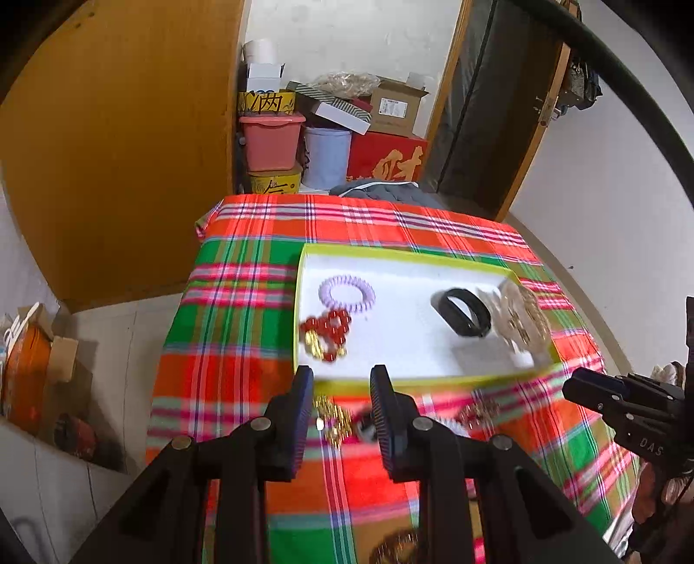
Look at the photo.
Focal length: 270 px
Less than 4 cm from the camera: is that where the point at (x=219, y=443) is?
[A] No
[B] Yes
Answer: A
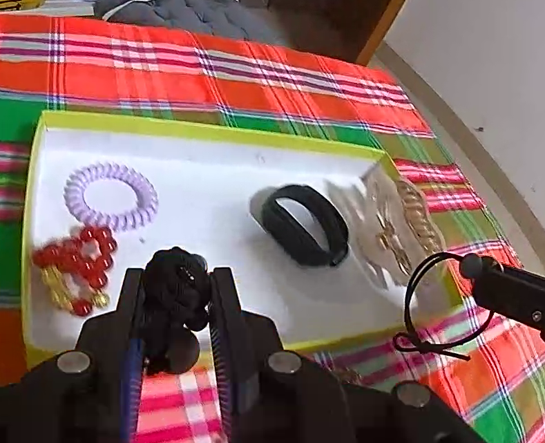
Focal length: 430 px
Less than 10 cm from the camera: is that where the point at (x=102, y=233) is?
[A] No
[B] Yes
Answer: A
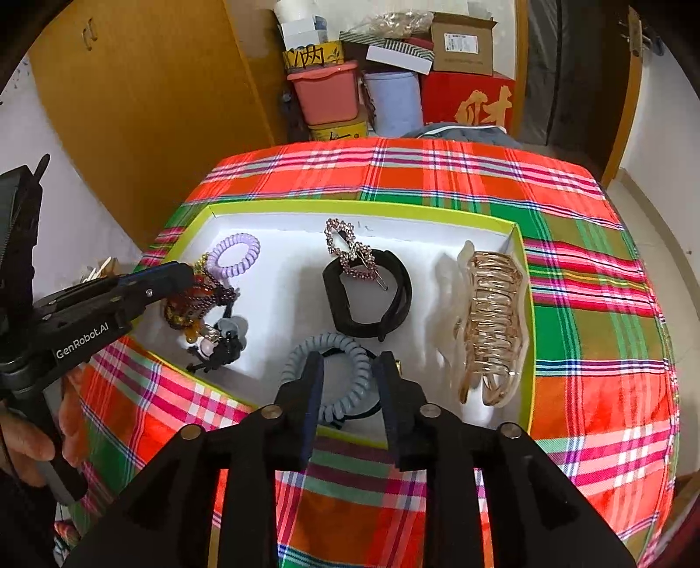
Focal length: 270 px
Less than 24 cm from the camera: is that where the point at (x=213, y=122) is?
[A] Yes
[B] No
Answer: B
